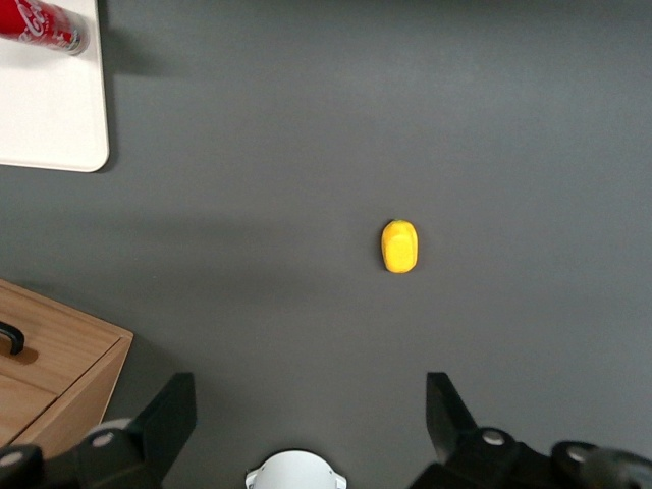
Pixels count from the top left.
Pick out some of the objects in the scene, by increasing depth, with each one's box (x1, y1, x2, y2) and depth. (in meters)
1. red soda can: [0, 0, 89, 55], 0.419 m
2. wooden drawer box: [0, 280, 132, 456], 0.501 m
3. white tray: [0, 0, 109, 172], 0.533 m
4. yellow computer mouse: [381, 220, 418, 273], 0.546 m

